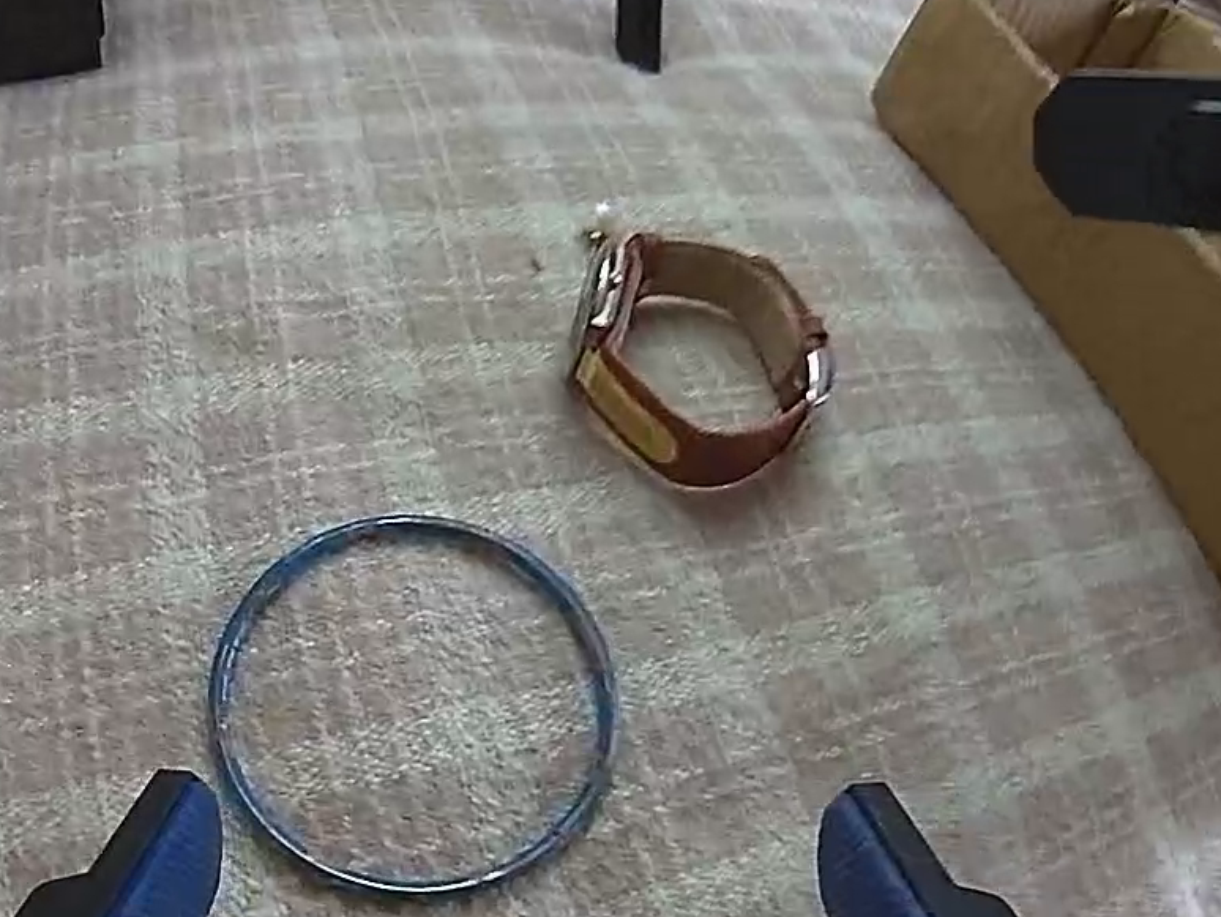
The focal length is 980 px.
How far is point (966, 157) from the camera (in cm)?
25.4
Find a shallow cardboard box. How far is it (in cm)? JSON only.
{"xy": [1194, 335], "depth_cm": 20.0}
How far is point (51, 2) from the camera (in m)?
0.213
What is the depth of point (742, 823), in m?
0.167
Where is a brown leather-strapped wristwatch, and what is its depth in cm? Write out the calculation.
Pixel: (642, 264)
Edge pixels: (573, 337), (827, 395)
Size in the image = √((827 − 573)² + (395 − 337)²) = 261 px
Actual size ≈ 5.5 cm
Depth = focal length × actual size / size in the image = 980 × 5.5 / 261 = 20.7 cm
